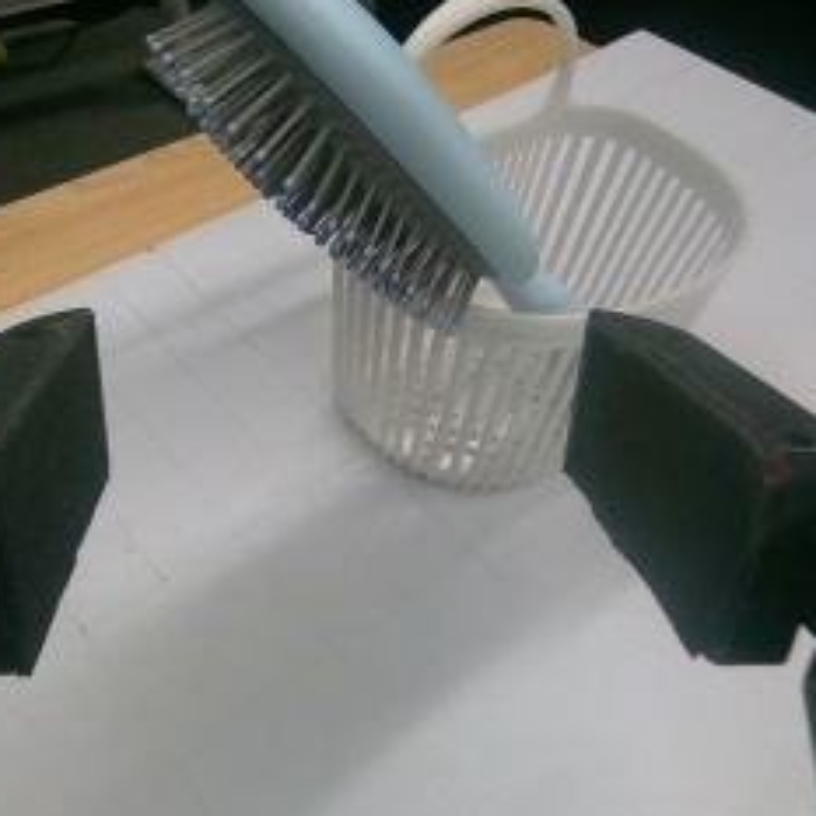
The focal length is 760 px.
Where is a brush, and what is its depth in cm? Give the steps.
Position in the image: (299, 85)
Opposite edges: (303, 229), (446, 104)
Size in pixels = √((446 - 303)² + (229 - 104)²) = 190 px
Physical size ≈ 4.0 cm
Depth = focal length × physical size / size in pixels = 760 × 4.0 / 190 = 16.0 cm
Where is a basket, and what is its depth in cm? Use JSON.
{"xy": [453, 400], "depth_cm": 24.3}
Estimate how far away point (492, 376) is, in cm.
23.0
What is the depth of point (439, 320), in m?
0.21
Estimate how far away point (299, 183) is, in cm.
16.1
